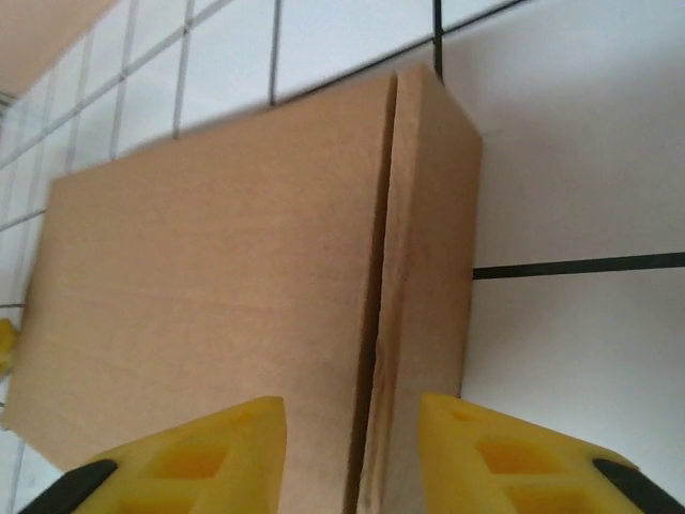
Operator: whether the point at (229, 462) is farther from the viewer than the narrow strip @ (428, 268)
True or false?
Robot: false
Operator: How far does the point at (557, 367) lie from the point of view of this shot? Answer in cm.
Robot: Looks like 13 centimeters.
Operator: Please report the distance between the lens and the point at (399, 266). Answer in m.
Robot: The depth is 0.11 meters.
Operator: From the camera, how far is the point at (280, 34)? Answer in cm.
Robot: The depth is 24 centimeters.
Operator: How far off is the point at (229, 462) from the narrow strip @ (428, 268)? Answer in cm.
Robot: They're about 8 centimeters apart.
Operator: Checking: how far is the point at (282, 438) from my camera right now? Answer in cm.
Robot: Depth: 9 centimeters.
